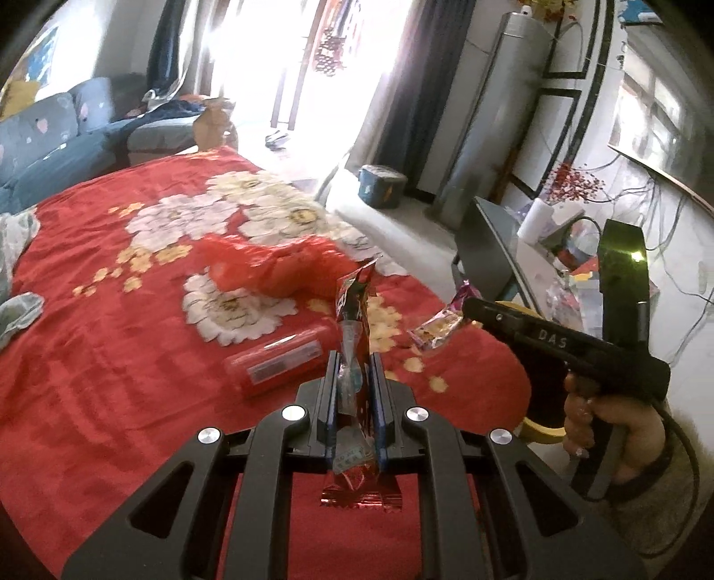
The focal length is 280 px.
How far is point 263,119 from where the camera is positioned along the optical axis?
2.046 m

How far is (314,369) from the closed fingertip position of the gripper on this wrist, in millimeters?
89

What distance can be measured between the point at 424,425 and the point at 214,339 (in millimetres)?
193

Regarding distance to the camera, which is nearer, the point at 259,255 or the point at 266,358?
the point at 266,358

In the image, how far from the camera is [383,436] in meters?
0.067

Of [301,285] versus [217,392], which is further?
[301,285]

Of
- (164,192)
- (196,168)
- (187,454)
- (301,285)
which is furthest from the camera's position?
(196,168)

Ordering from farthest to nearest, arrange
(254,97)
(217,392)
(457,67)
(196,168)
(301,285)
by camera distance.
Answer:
1. (254,97)
2. (457,67)
3. (196,168)
4. (301,285)
5. (217,392)

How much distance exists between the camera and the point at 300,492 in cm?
13.9

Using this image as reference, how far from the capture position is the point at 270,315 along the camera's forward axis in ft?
0.791

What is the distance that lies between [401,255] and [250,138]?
1.059m

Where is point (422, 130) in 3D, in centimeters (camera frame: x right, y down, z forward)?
(50.4, -122.0, 175.0)

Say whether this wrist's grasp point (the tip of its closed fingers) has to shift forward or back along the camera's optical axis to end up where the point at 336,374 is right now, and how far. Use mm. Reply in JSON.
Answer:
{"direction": "back", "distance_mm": 33}

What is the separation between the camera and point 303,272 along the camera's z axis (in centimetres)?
25.2

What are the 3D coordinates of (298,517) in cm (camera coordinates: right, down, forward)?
(-3.5, 14.0, 12.6)

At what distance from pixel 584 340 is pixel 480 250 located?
1.106 meters

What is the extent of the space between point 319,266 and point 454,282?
1.288 m

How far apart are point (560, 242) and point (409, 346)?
1.207 meters

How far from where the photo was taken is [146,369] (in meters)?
0.165

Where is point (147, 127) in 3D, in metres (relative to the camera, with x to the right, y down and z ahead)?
(-1.391, -1.109, 1.175)

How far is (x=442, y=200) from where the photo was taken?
188.7 centimetres

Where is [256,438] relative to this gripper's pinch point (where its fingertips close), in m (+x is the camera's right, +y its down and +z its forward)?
(-0.026, 0.003, -0.069)

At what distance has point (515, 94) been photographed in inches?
48.04

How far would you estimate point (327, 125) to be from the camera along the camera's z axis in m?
2.315

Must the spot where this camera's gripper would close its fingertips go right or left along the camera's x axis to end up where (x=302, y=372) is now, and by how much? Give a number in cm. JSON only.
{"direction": "left", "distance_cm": 4.0}

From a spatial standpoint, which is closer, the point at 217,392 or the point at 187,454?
the point at 187,454

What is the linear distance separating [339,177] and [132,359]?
2146mm
